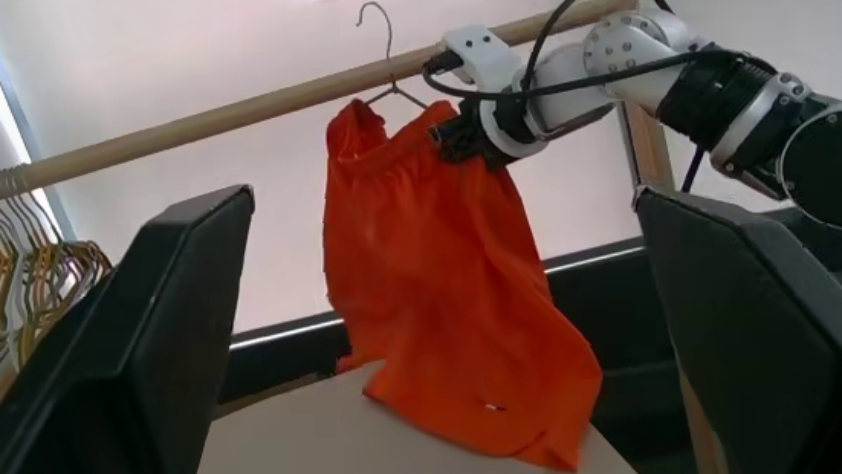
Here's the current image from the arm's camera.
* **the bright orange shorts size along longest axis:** 380 mm.
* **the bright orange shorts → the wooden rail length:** 256 mm.
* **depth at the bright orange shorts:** 576 mm.
